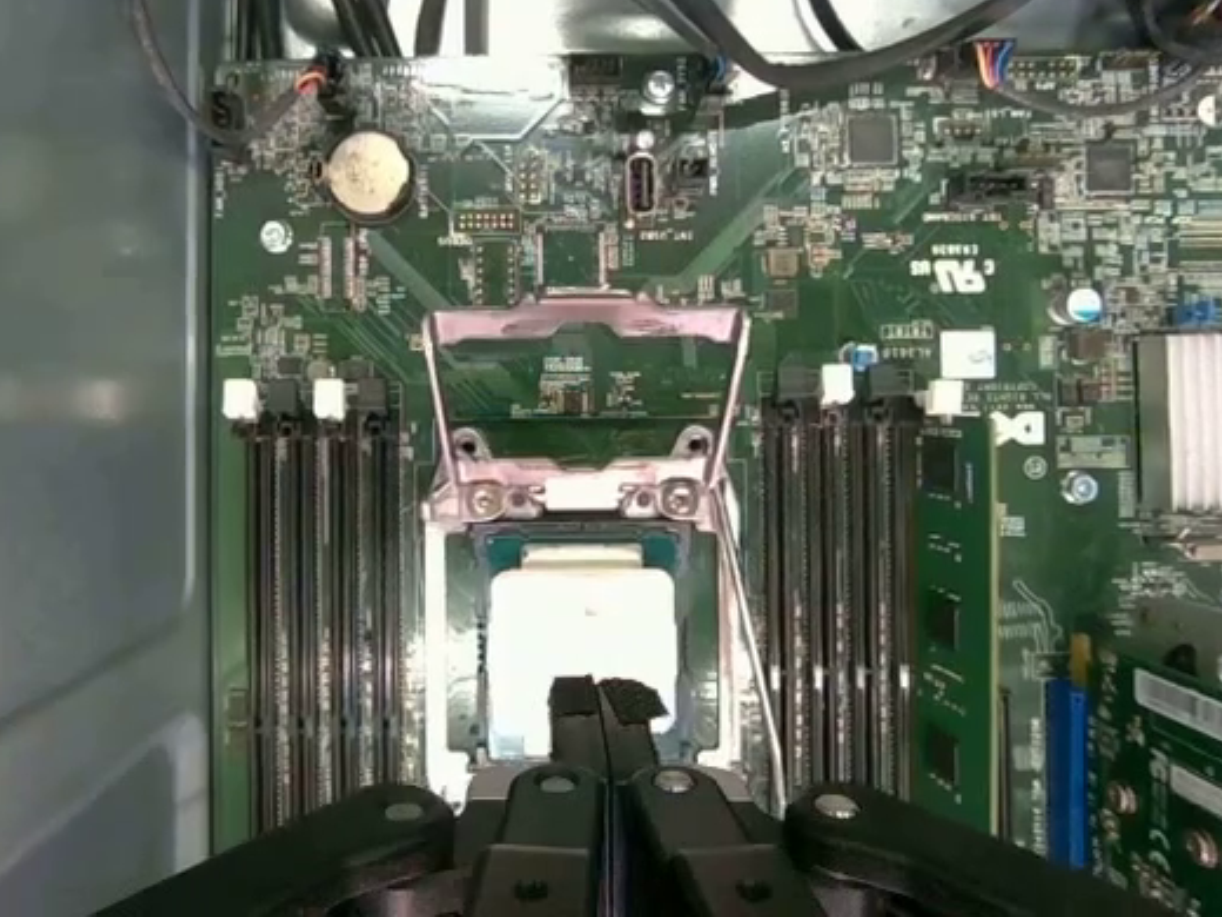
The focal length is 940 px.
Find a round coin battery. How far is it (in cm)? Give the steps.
Pixel: (365, 172)
Edge pixels: (344, 138), (396, 216)
Span in pixels = √((396 − 344)² + (216 − 138)²) = 94 px
True span ≈ 2.3 cm
Distance = focal length × true span ÷ span in pixels = 940 × 2.3 ÷ 94 = 23.0 cm
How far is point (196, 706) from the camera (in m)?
0.222
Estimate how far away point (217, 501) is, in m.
0.228
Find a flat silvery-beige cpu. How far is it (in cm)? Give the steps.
Pixel: (583, 621)
Edge pixels: (487, 650), (677, 650)
Span in pixels = 677 − 487 = 190 px
True span ≈ 4.4 cm
Distance = focal length × true span ÷ span in pixels = 940 × 4.4 ÷ 190 = 21.8 cm
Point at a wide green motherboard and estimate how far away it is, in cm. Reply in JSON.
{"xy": [924, 189], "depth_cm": 22.8}
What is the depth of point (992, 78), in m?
0.210
